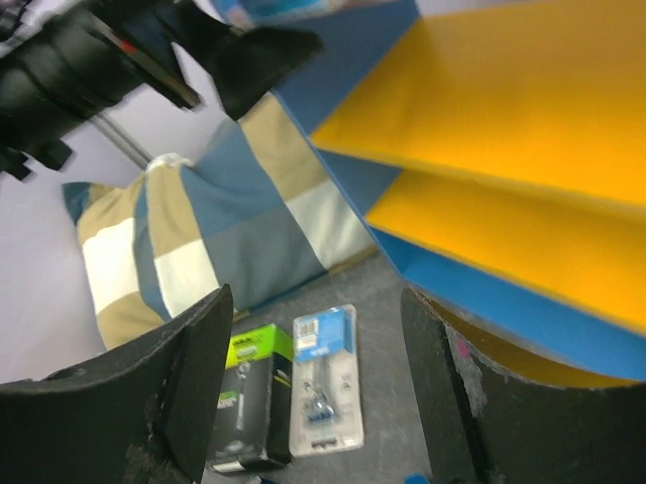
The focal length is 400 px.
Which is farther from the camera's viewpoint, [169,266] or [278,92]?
[169,266]

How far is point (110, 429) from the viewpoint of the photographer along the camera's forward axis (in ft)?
0.205

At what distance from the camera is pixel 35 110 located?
9.35 inches

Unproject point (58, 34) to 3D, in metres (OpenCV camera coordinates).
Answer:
(-0.151, -0.119, 0.224)

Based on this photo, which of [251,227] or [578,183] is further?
[251,227]

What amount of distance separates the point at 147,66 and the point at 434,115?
0.215 metres

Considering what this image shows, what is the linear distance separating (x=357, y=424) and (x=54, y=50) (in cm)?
46.2

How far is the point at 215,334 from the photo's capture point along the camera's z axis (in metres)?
0.123

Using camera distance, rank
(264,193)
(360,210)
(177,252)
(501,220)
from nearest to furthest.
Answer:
(501,220) < (360,210) < (264,193) < (177,252)

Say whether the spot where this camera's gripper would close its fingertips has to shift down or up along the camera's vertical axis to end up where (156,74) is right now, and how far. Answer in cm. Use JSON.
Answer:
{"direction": "up", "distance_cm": 11.5}

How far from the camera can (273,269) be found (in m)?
0.615

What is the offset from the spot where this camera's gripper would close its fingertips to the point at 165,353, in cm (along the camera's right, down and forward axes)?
(-3.3, 0.4, -6.2)

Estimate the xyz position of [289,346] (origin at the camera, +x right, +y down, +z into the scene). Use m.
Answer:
(-0.048, 0.154, 0.587)

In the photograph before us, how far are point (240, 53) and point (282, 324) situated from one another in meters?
0.462

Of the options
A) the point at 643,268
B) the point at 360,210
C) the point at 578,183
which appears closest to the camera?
the point at 578,183

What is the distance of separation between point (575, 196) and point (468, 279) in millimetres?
310

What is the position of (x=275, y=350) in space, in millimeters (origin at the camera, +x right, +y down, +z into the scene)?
(-65, 152, 557)

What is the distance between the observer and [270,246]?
0.603 m

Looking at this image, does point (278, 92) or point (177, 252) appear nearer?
point (278, 92)

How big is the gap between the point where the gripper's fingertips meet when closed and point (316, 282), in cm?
51.8

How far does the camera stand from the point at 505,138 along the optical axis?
0.264 m

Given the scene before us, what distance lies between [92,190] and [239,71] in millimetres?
683

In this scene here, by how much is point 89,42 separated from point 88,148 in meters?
0.707

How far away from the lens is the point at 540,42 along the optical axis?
0.302 metres

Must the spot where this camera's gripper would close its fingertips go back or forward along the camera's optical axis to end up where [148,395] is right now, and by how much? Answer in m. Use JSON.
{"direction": "back", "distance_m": 0.073}

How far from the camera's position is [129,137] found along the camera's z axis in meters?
0.874

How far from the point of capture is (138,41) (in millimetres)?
196
